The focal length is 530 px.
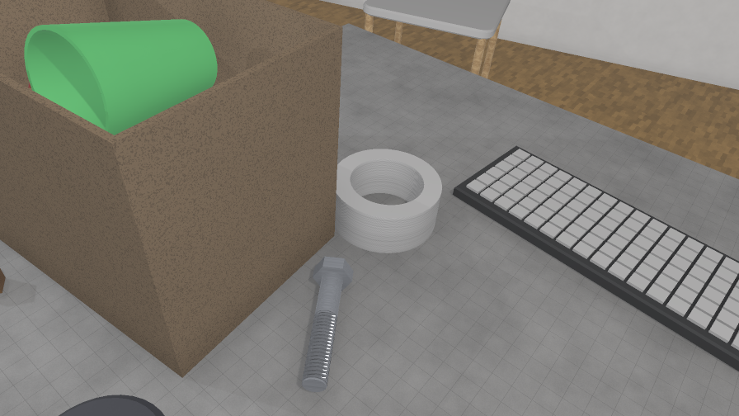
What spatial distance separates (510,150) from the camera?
2.157 feet

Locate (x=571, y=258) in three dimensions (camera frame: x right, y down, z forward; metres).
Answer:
(0.201, 0.050, 0.524)

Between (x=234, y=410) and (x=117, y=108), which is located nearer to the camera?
(x=117, y=108)

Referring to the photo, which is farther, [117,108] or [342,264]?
[342,264]

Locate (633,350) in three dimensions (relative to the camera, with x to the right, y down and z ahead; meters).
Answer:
(0.231, 0.125, 0.461)

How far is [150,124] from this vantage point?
0.923ft

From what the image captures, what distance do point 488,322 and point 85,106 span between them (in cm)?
38.1

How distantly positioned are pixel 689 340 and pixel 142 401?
1.475ft

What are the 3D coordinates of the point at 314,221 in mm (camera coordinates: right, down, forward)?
(-51, 13, 491)

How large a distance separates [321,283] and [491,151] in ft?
1.061

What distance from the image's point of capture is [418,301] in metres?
0.484

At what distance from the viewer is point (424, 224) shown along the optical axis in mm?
521

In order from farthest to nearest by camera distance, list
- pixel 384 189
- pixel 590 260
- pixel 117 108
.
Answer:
pixel 384 189
pixel 590 260
pixel 117 108

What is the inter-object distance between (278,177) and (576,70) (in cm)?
245.4

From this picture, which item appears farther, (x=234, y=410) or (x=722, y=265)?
(x=722, y=265)

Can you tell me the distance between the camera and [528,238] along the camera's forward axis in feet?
1.810

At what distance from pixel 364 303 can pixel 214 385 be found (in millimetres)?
145

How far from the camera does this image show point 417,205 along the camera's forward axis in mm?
513

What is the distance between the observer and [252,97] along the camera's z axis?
343mm

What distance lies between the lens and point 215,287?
0.398 metres

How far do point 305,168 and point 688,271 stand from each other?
389mm

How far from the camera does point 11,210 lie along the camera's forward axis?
42.9cm

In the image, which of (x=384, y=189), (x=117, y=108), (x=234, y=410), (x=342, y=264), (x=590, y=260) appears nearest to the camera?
(x=117, y=108)
